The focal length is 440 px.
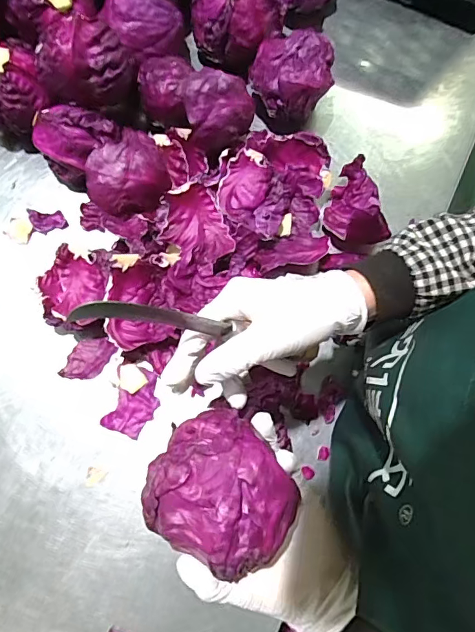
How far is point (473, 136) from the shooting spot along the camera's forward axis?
1.997 feet

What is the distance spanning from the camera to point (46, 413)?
0.501 metres

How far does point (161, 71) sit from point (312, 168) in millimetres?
214

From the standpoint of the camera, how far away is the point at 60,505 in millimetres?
483

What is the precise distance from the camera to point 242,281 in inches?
13.65

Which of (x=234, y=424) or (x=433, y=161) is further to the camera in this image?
(x=433, y=161)

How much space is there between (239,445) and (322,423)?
0.230m

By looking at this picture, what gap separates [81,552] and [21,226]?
0.375 m

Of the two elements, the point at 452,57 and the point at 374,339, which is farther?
the point at 452,57

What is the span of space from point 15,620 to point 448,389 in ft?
1.564

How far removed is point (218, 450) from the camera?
0.304 m

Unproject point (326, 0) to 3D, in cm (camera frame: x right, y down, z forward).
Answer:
(12.2, -43.6, 58.7)

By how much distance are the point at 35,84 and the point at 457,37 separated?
585 millimetres

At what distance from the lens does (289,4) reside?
572mm

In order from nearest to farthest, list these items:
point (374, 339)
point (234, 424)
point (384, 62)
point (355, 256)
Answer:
point (234, 424), point (374, 339), point (355, 256), point (384, 62)

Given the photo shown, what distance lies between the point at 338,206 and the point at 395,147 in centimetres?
12.9

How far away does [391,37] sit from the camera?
62.3 cm

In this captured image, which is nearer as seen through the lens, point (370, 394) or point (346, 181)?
point (370, 394)

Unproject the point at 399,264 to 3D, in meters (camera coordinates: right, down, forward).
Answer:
(0.121, -0.040, 0.337)

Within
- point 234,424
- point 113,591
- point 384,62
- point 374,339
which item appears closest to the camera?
point 234,424

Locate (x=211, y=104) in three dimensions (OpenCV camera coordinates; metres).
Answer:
(-0.029, -0.240, 0.486)

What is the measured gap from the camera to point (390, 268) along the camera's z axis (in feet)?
1.106

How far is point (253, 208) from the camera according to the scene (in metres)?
0.539
